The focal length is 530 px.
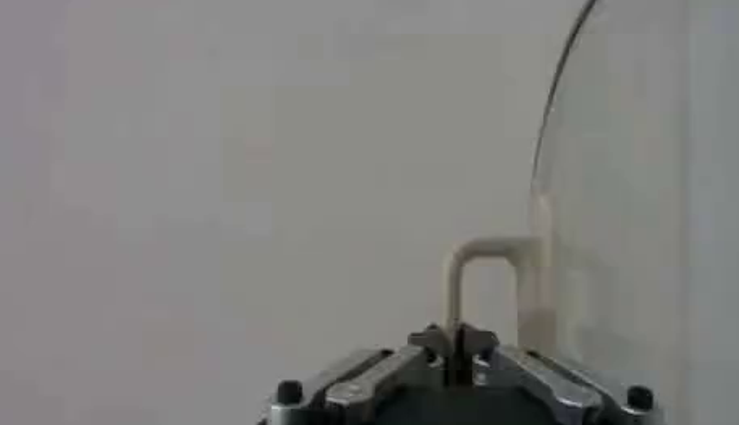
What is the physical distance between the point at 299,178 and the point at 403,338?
0.662 feet

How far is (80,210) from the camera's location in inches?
24.39

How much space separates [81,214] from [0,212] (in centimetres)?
9.5

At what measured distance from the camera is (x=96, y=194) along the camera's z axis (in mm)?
618

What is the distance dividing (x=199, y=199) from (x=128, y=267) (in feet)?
0.348

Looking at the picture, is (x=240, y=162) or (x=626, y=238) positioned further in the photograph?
(x=240, y=162)

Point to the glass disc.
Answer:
(736, 230)

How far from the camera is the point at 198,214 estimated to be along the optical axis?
1.963ft

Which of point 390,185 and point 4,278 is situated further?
point 4,278

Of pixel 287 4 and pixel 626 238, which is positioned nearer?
pixel 626 238

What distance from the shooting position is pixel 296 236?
0.579m

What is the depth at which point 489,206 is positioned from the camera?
0.550 meters

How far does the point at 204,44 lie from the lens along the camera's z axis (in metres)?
0.614

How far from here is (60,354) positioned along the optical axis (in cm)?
60.7

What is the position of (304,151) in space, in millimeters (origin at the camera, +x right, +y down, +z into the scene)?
(-68, -66, 585)

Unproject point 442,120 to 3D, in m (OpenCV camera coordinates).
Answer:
(0.079, -0.098, 0.563)

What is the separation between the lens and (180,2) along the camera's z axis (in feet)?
2.048

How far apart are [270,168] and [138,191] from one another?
0.151 meters
